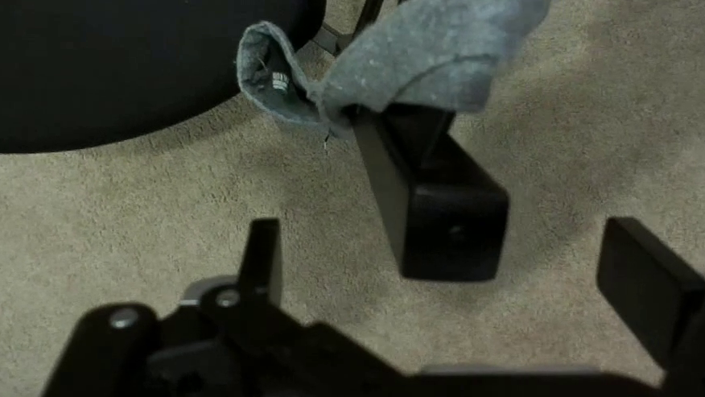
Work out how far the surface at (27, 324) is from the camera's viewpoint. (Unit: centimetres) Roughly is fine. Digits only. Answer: 129
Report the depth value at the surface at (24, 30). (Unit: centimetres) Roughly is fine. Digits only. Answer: 57
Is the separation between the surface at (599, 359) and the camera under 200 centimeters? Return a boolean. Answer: True
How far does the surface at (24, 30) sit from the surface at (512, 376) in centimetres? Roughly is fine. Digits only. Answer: 62
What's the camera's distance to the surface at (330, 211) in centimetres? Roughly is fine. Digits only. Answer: 112
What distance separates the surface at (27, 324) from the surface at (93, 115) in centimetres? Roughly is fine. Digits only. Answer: 90
